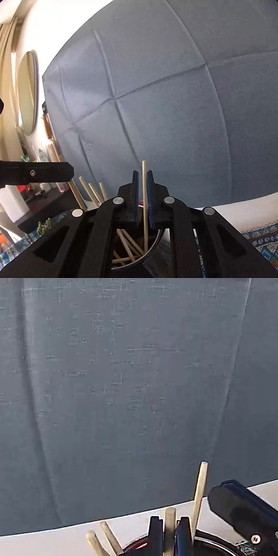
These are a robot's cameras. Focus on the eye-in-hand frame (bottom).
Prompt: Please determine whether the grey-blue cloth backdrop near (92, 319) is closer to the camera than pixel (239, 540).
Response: yes

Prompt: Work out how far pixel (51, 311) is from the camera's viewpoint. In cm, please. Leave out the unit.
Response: 24.0

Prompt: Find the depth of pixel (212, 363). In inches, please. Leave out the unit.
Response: 12.4

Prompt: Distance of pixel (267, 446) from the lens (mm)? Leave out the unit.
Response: 419

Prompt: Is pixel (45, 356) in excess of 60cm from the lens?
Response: no

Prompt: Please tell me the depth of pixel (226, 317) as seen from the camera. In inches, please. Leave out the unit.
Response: 11.4

